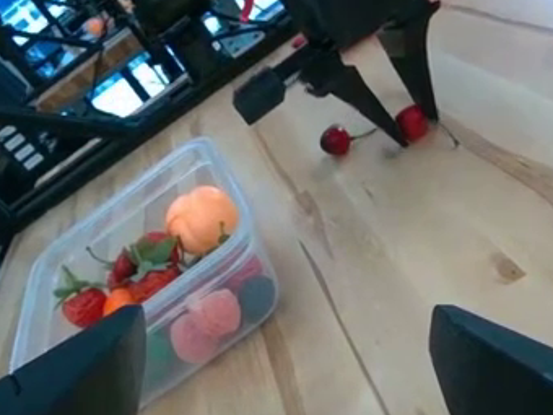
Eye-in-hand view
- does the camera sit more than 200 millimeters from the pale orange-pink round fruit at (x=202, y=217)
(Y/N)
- Y.
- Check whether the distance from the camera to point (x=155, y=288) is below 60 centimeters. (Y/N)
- Y.
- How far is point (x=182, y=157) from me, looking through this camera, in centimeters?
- About 43.3 centimeters.
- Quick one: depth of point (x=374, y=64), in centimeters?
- About 49.9 centimeters.
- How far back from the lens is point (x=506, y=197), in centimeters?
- About 28.7 centimeters.
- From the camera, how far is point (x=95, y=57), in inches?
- About 68.5 inches.
